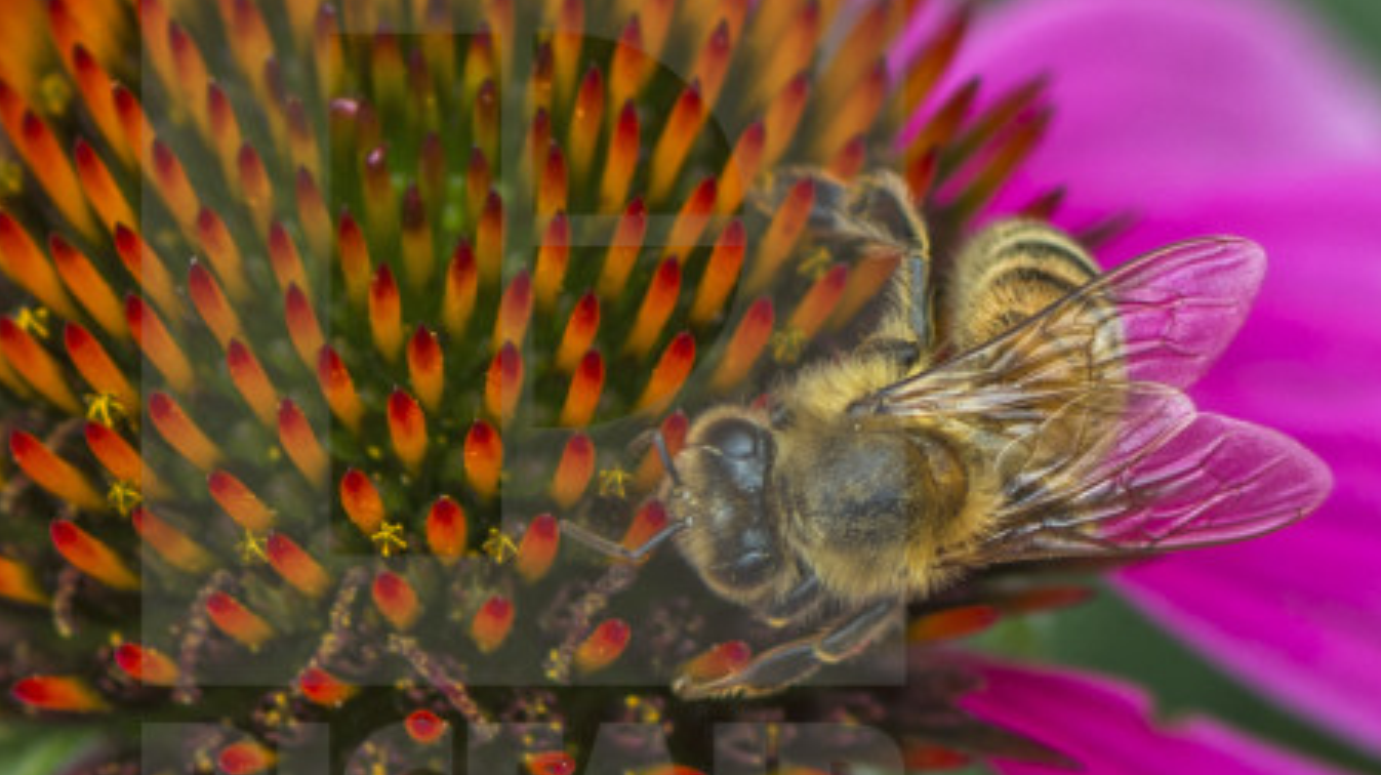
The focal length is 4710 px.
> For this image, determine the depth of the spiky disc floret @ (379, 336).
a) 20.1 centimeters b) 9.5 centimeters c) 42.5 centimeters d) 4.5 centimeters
b
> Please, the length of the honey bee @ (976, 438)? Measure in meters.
0.013 meters
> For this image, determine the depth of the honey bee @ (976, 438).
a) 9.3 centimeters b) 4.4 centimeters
a
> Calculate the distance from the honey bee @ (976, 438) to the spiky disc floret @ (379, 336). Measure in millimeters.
12 millimeters
